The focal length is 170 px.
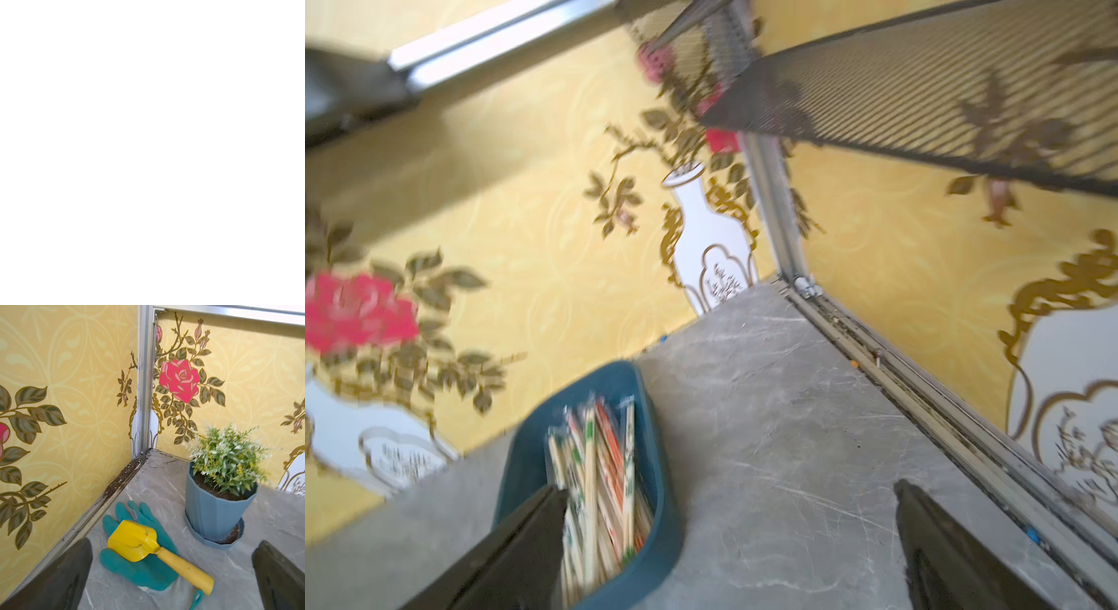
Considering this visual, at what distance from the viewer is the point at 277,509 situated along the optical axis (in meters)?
0.43

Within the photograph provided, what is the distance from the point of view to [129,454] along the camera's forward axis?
572mm

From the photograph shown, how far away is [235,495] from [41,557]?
1.242 feet

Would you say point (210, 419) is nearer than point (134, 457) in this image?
Yes

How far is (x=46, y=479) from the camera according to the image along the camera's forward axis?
1.047ft

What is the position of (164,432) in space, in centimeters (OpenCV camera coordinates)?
(4.2, -7.9, 58.4)

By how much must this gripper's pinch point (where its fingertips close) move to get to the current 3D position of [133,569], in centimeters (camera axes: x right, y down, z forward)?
(-3.8, 12.2, 18.8)

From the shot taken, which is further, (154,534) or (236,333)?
(236,333)

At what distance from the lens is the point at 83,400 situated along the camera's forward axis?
347 mm

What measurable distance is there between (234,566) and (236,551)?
0.103ft

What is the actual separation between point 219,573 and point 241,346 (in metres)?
0.47

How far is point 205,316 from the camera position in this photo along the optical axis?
1.310ft

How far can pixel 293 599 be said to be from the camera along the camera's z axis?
2.44 inches

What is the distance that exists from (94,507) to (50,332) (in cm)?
32.7

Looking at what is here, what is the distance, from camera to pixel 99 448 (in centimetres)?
42.7

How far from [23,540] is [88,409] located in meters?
0.24

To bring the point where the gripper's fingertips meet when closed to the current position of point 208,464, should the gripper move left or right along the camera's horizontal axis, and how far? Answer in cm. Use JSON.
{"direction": "right", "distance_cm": 8.9}

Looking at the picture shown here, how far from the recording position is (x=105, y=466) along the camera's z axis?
0.47 m

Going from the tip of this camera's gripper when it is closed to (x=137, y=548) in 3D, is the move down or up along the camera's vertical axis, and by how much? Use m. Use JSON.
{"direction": "down", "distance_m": 0.098}

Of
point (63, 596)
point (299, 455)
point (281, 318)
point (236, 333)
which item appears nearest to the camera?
point (63, 596)

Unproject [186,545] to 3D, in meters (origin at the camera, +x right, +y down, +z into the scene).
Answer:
(0.069, 0.164, 0.337)

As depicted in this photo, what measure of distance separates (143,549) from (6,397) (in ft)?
0.93

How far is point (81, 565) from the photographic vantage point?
9.2cm

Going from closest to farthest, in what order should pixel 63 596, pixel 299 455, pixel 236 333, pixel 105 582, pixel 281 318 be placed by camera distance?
pixel 63 596
pixel 105 582
pixel 281 318
pixel 236 333
pixel 299 455

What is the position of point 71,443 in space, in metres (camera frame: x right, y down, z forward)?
(-0.155, -0.026, 0.347)

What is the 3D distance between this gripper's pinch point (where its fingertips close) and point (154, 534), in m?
0.24

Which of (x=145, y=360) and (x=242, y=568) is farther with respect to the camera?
(x=145, y=360)
